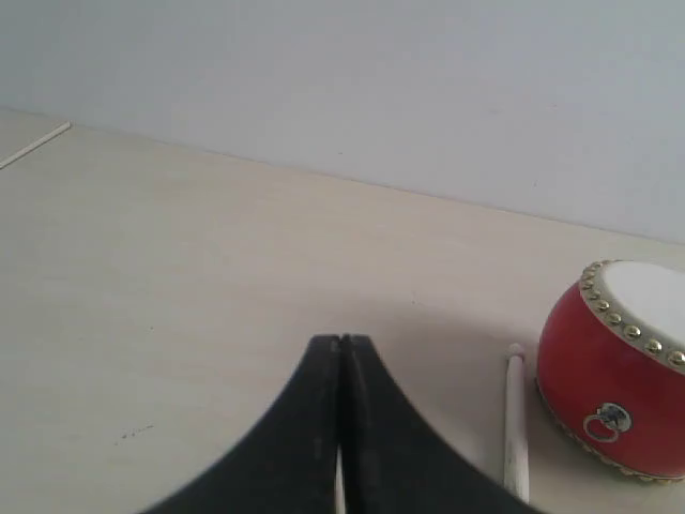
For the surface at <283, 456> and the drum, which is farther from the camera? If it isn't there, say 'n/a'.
drum
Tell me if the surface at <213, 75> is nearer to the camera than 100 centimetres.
yep
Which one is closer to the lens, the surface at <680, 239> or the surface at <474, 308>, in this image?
surface at <474, 308>
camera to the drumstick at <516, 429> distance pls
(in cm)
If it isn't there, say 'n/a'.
36.8
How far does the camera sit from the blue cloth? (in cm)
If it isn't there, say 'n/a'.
n/a
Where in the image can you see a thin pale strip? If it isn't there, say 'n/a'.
<34, 145>
